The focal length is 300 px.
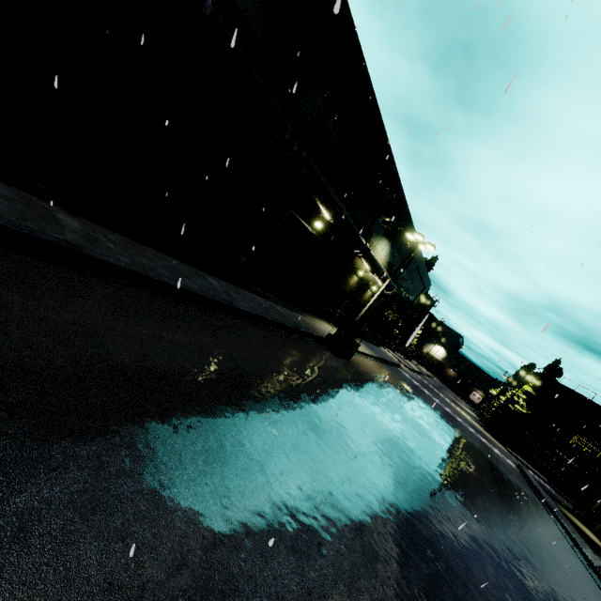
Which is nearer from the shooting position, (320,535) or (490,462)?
(320,535)

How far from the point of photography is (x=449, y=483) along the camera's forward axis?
35.1 ft

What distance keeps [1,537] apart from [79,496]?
0.58 metres

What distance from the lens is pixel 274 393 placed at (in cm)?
739

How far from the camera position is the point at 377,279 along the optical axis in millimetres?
25094

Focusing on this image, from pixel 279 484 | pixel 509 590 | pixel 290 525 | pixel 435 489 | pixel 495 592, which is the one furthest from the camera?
pixel 435 489

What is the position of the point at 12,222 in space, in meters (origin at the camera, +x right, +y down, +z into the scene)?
(-5.25, -1.43, 5.48)

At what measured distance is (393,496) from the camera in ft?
22.9

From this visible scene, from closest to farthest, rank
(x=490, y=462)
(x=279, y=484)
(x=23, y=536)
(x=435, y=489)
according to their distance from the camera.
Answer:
(x=23, y=536), (x=279, y=484), (x=435, y=489), (x=490, y=462)

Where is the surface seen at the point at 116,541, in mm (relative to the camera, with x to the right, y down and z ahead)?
(-1631, 2140, 2670)

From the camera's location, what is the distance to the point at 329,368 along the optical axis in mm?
13273

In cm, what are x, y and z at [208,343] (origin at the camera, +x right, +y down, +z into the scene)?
(-225, 104, 732)

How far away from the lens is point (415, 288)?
3756 centimetres

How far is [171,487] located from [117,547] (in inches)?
32.4

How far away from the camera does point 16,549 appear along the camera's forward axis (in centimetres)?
221

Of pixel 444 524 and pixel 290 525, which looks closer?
pixel 290 525

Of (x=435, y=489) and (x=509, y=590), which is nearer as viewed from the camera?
(x=509, y=590)

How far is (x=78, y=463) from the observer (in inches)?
118

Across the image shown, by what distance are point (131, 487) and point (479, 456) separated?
2354cm

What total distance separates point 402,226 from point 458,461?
1698cm

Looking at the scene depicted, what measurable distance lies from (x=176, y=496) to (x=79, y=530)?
100cm

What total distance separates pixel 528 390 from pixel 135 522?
5469 cm

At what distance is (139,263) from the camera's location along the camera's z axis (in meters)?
8.02
